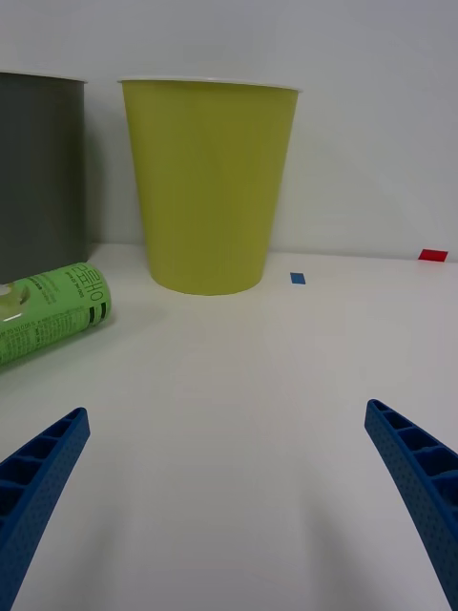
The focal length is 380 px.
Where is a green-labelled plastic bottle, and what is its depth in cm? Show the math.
Location: (50, 310)
Edge pixels: (37, 275), (58, 340)
Size in pixels = sqrt((58 - 37)^2 + (340 - 275)^2) = 68 px
Real size: about 6.1 cm
Depth = focal length * real size / size in pixels = 380 * 6.1 / 68 = 34.1 cm
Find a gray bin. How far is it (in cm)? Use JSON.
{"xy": [38, 171], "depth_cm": 41.4}
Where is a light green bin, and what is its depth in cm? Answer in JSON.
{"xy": [208, 180], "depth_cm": 38.9}
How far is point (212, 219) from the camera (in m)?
0.412
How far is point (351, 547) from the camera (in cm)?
20.3
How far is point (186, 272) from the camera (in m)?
0.450
